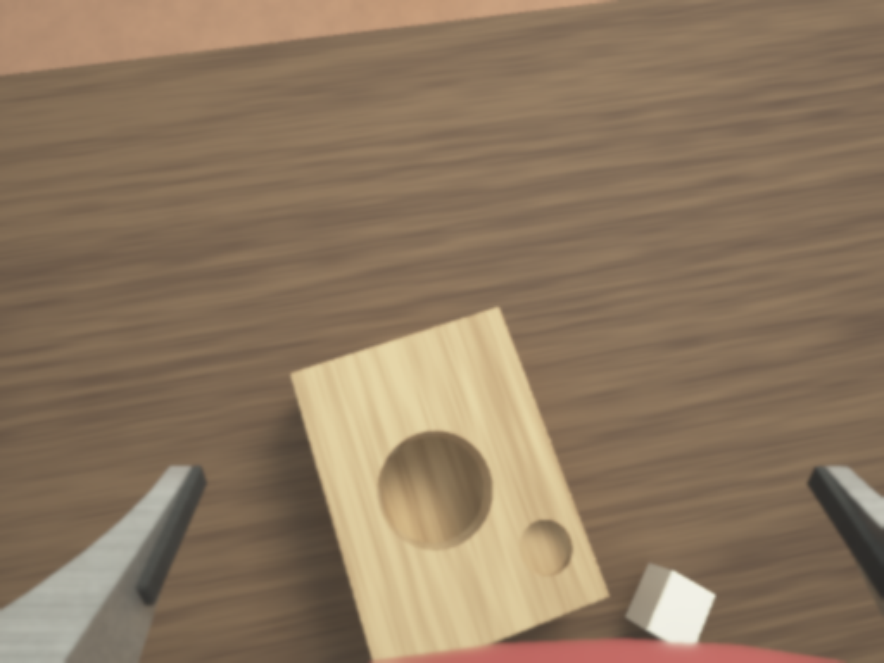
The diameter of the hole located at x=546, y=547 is 0.025 metres.
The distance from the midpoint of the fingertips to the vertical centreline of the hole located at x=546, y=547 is 0.055 metres.
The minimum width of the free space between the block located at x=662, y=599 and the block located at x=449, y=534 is 0.029 metres.
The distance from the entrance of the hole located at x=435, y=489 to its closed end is 0.039 metres.
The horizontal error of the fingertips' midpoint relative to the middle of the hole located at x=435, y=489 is 0.006 metres.
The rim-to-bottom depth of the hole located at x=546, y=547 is 0.008 metres.
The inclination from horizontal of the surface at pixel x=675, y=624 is 0°.
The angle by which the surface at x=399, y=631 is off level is 0°.
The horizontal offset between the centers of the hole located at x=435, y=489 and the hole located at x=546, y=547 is 0.058 metres.
